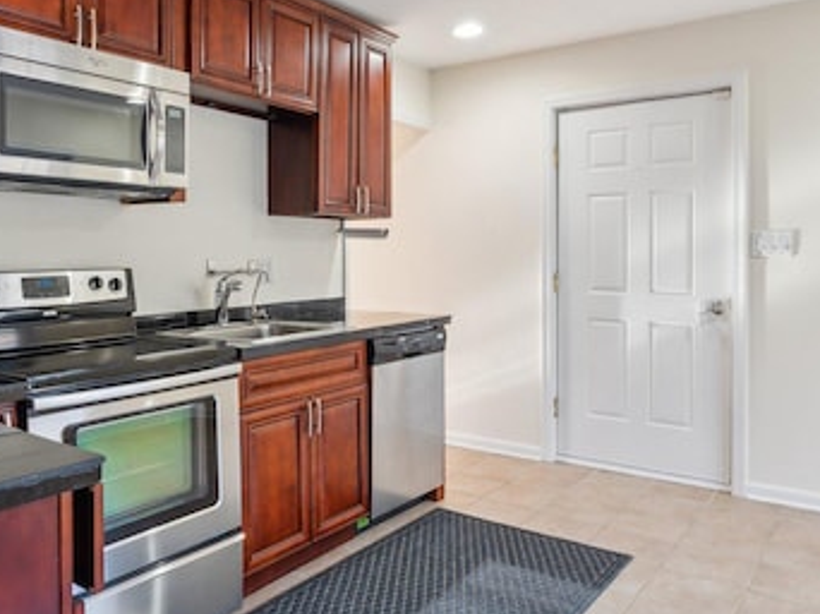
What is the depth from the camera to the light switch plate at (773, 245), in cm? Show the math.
Opposite edges: (750, 243), (801, 242)
Actual size across the line of sight ≈ 23.9 cm
Apparent size = √((801 − 750)² + (243 − 242)²) = 51 px
Focal length ≈ 760 px
Depth = focal length × actual size / apparent size = 760 × 23.9 / 51 = 356.2 cm
